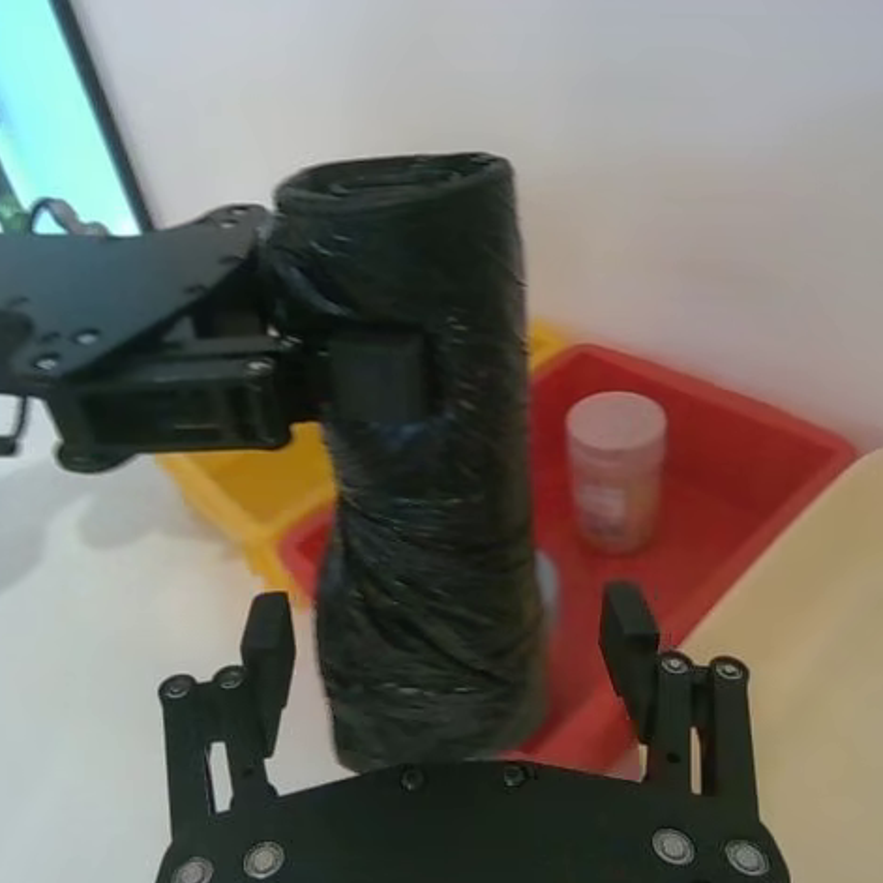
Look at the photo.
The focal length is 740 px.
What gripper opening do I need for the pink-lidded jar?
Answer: Roughly 4.4 centimeters.
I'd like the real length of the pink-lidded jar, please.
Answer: 8.8 centimeters.
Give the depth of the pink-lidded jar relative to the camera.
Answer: Maybe 37.3 centimeters.
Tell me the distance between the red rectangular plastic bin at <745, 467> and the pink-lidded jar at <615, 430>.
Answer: Best guess: 8.7 centimeters.
